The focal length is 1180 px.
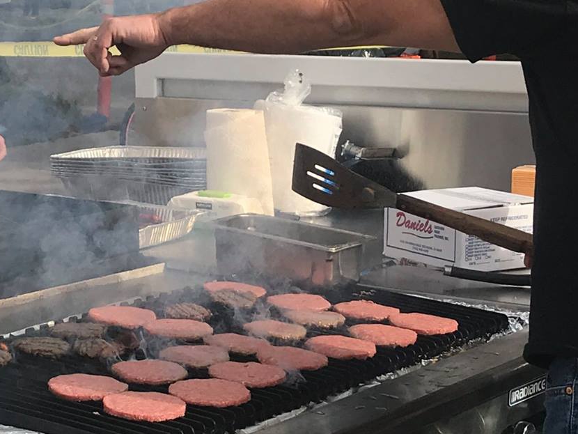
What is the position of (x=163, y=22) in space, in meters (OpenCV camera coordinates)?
(-0.23, -0.35, 2.12)

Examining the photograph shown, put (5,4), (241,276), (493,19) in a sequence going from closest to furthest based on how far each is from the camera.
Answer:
(493,19) → (241,276) → (5,4)

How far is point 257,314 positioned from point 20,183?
6.84m

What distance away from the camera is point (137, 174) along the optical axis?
13.7ft

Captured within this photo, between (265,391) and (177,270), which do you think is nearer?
(265,391)

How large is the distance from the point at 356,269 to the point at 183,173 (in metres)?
1.26

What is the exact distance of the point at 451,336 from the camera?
266 centimetres

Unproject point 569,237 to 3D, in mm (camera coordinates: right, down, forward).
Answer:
(463, 33, 2052)

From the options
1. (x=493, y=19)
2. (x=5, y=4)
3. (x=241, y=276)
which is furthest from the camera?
(x=5, y=4)

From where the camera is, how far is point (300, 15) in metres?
2.02

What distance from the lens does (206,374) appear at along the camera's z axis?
91.1 inches

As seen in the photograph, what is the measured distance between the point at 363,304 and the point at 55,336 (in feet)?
2.53

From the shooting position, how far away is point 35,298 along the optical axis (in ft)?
8.98

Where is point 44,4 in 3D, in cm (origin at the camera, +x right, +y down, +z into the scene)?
(-118, -102, 559)

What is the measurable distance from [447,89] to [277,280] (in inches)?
58.3

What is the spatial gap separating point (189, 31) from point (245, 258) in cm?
113

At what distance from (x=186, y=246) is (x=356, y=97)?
1.48 metres

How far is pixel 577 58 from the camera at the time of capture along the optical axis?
1985mm

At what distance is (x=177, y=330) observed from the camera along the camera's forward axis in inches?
100

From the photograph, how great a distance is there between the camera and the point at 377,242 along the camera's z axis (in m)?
3.35

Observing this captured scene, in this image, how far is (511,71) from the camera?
4217 mm
